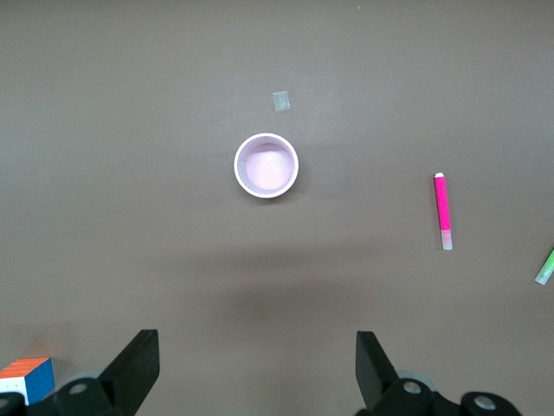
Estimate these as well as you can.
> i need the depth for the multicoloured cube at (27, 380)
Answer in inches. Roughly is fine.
22
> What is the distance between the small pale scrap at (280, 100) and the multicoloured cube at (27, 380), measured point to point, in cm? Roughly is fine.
63
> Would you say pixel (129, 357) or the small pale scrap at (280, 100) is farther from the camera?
small pale scrap at (280, 100)
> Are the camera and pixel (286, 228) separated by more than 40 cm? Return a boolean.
True
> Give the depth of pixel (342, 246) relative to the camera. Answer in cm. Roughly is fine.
58
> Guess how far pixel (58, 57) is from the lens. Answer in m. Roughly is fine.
0.55
